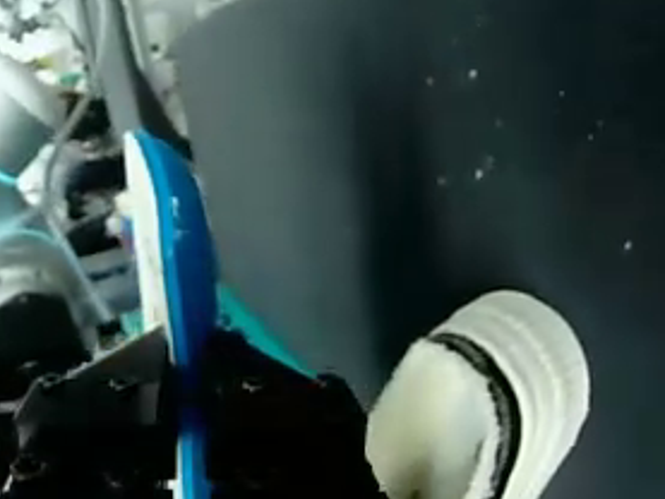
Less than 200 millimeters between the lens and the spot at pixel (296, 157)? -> nope
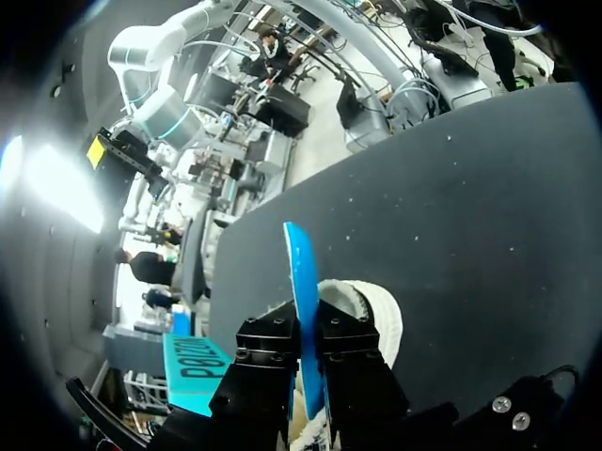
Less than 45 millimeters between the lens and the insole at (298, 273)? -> nope
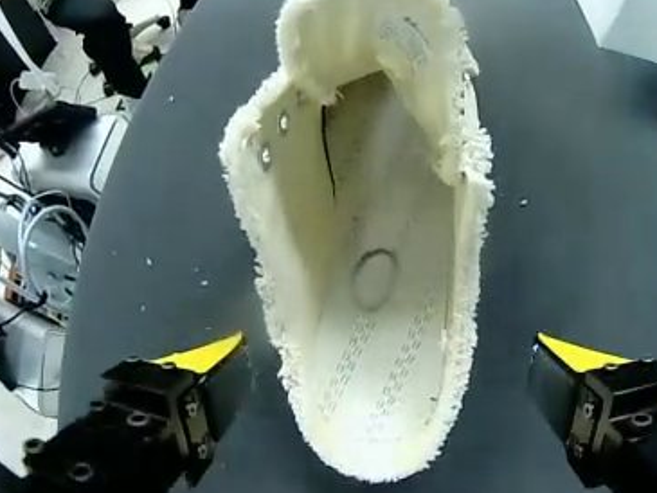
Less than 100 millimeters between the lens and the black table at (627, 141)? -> nope
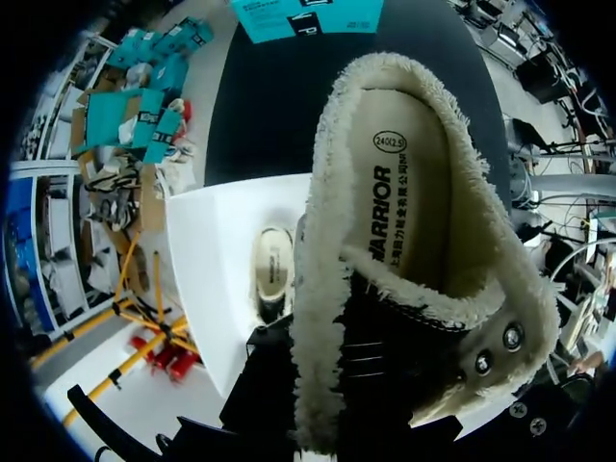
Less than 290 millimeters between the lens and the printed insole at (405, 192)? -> yep
